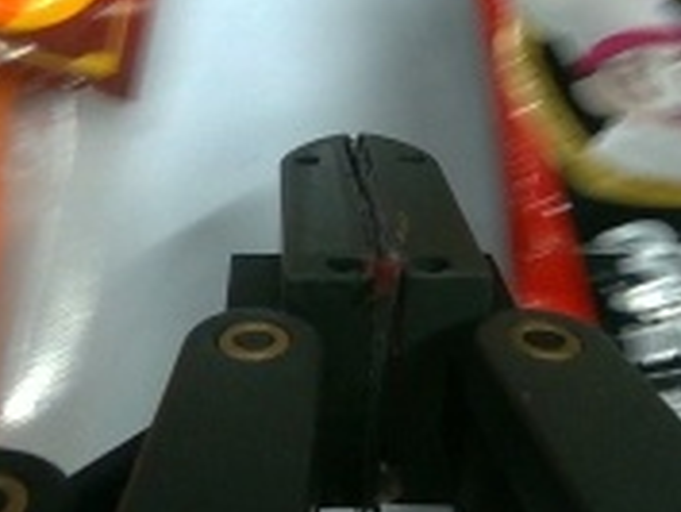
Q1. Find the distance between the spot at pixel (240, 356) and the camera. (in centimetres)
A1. 7.0 centimetres

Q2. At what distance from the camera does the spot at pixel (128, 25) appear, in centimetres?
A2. 12.6 centimetres

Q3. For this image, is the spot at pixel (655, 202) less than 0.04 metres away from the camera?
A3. No

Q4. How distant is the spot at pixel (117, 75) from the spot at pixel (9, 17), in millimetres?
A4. 18 millimetres

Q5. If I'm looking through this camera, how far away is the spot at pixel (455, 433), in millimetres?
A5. 80 millimetres

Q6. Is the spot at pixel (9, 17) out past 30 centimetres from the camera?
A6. No

